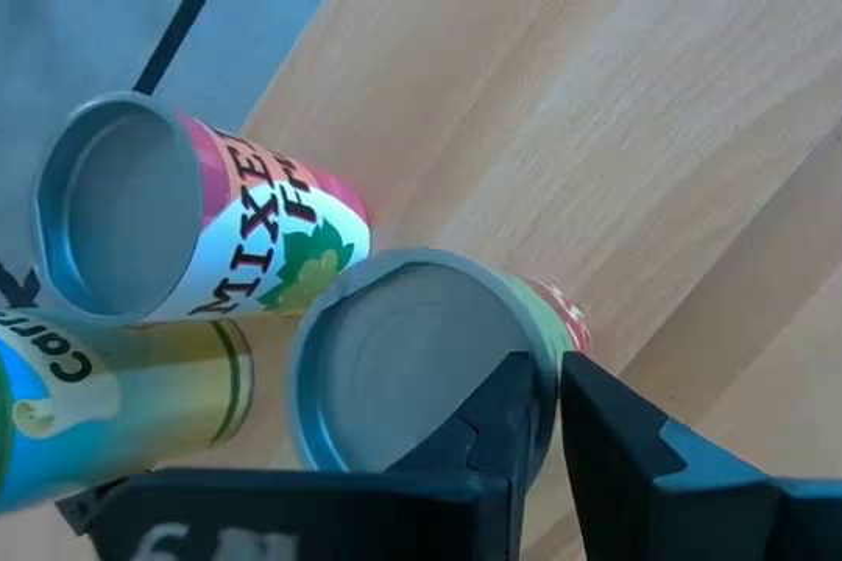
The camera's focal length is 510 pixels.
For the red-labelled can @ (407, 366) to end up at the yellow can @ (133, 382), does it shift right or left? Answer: left
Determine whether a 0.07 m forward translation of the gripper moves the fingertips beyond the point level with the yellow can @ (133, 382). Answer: Yes.
